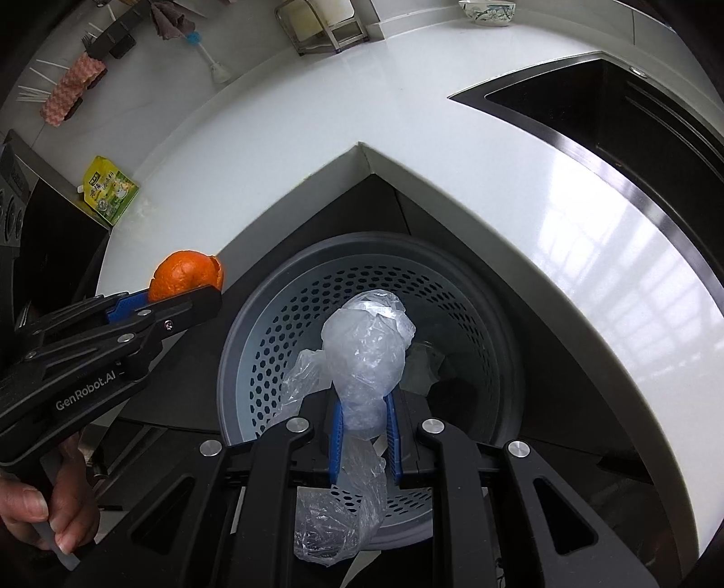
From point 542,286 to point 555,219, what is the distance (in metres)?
0.039

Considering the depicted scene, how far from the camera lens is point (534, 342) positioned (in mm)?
167

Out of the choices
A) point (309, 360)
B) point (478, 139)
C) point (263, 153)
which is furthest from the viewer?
point (263, 153)

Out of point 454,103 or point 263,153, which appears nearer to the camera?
point 454,103

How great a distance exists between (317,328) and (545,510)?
30.8 centimetres

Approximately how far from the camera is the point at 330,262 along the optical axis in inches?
10.27

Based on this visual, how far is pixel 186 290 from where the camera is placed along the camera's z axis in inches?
4.96

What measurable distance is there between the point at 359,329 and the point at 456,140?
15.1cm

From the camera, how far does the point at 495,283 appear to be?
0.183m

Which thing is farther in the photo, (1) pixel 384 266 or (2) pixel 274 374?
(2) pixel 274 374

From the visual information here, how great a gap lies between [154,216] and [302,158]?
28.7 centimetres

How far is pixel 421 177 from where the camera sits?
15.8 cm

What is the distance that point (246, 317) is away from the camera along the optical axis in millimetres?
257

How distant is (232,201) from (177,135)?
0.535 m

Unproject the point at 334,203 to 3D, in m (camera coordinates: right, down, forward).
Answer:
(-0.026, -0.093, 0.233)

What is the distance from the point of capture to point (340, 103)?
241 millimetres

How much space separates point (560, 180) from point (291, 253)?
0.231 metres

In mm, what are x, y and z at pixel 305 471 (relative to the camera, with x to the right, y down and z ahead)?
(-16, 43, 64)

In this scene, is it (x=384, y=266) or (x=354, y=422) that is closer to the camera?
(x=354, y=422)

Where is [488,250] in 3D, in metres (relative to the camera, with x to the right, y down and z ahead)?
(0.071, -0.033, 0.146)

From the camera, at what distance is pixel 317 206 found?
22.4 cm

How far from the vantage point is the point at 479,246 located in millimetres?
153

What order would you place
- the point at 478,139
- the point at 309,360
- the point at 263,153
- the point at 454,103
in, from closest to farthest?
1. the point at 309,360
2. the point at 478,139
3. the point at 454,103
4. the point at 263,153
